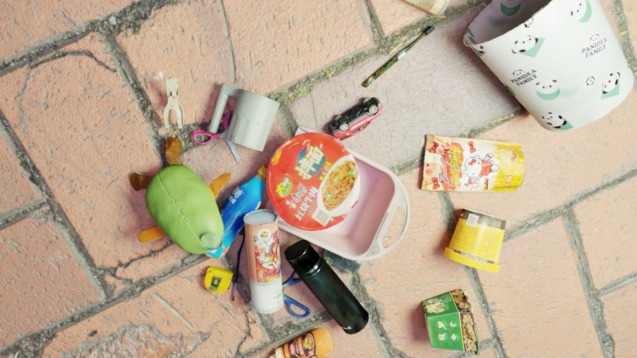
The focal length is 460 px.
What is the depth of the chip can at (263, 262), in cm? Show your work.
Edges: (259, 209), (269, 313)
Real size parallel to the image plane ≈ 21.7 cm
Apparent size = √((269 - 259)² + (313 - 209)²) = 104 px
Depth = focal length × real size / apparent size = 460 × 21.7 / 104 = 96.0 cm
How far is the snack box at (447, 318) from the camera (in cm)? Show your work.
Edges: (451, 290), (462, 351)
Real size parallel to the image plane ≈ 14.1 cm
Apparent size = √((462 - 451)² + (351 - 290)²) = 62 px
Depth = focal length × real size / apparent size = 460 × 14.1 / 62 = 104.6 cm
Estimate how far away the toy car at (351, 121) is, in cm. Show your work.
Edges: (331, 134), (381, 103)
Real size parallel to the image plane ≈ 12.2 cm
Apparent size = √((381 - 331)² + (134 - 103)²) = 59 px
Depth = focal length × real size / apparent size = 460 × 12.2 / 59 = 95.1 cm
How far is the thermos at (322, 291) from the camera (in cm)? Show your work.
Edges: (292, 244), (362, 329)
Real size parallel to the image plane ≈ 24.1 cm
Apparent size = √((362 - 292)² + (329 - 244)²) = 110 px
Depth = focal length × real size / apparent size = 460 × 24.1 / 110 = 100.8 cm
